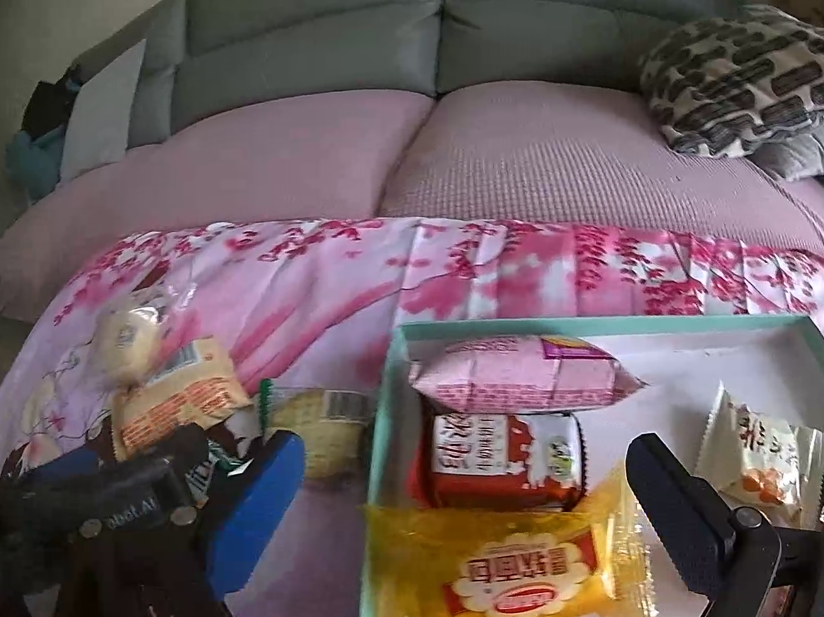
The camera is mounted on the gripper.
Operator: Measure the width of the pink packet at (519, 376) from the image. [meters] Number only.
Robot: 0.035
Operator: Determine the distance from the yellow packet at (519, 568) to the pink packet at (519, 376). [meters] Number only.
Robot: 0.082
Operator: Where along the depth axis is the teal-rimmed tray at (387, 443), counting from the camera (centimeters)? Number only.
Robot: 16.5
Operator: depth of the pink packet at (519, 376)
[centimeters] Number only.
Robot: 16.3
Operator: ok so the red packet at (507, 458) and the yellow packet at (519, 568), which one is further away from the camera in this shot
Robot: red packet
